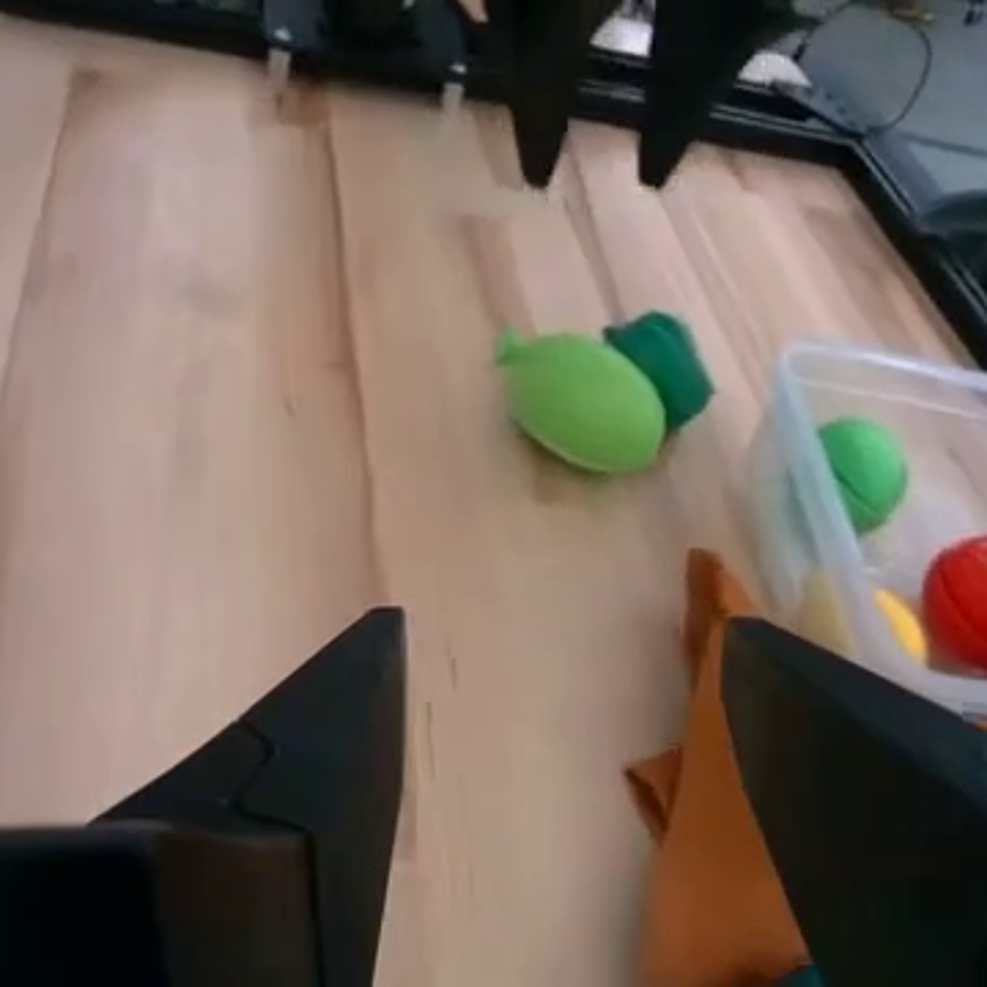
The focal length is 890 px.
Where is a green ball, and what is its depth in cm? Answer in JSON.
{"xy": [867, 456], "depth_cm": 37.4}
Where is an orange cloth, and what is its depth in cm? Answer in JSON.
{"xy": [719, 922], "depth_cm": 25.1}
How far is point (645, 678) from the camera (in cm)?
33.2
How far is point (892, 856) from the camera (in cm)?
7.3
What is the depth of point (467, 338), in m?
0.427
